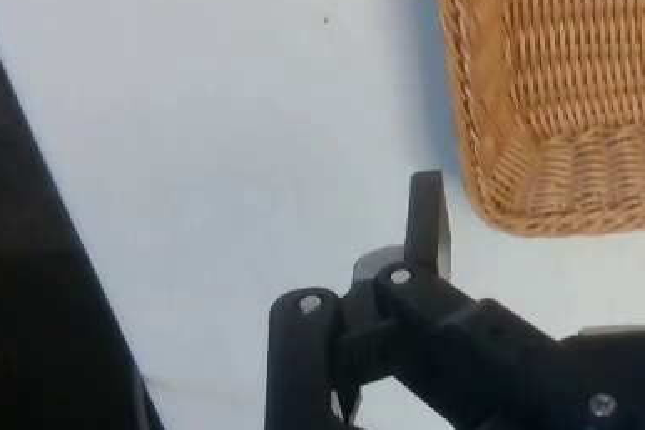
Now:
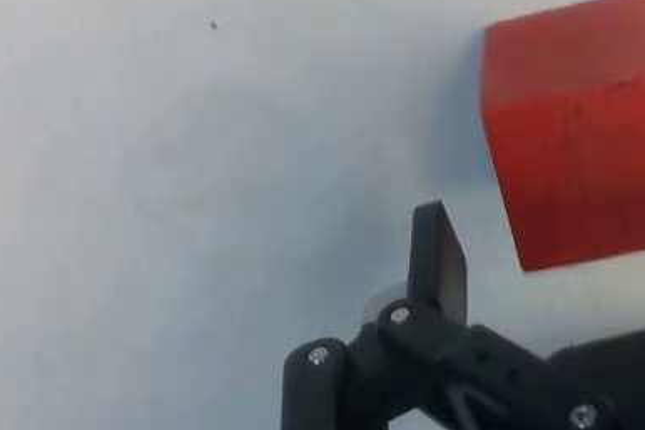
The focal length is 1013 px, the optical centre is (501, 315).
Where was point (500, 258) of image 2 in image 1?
out of view
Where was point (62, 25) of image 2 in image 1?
out of view
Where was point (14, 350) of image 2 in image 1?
out of view
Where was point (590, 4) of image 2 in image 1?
out of view
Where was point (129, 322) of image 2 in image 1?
out of view
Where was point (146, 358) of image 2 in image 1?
out of view
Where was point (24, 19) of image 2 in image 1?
out of view
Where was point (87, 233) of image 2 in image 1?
out of view
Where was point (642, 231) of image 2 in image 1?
out of view
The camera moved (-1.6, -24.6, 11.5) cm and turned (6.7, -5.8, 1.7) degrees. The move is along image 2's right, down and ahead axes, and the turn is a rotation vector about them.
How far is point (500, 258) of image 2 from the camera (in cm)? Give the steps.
In image 1: out of view, so can't triangulate
Depth ≈ 32.6 cm
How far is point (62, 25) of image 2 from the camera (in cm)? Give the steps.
In image 1: out of view, so can't triangulate
Depth ≈ 28.1 cm
